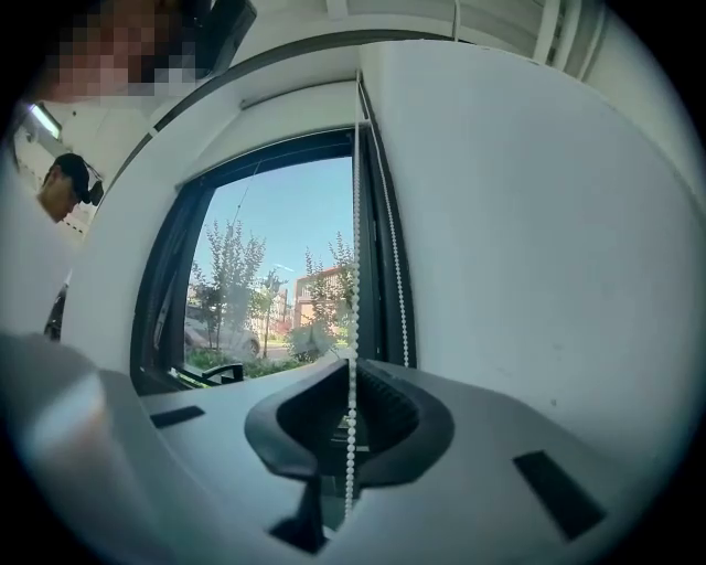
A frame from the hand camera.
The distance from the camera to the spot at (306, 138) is 39.7 cm.
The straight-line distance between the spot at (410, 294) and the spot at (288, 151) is 55.2 cm.
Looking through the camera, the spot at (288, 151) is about 42.9 cm away.
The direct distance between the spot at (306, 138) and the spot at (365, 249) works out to 42.1 cm.
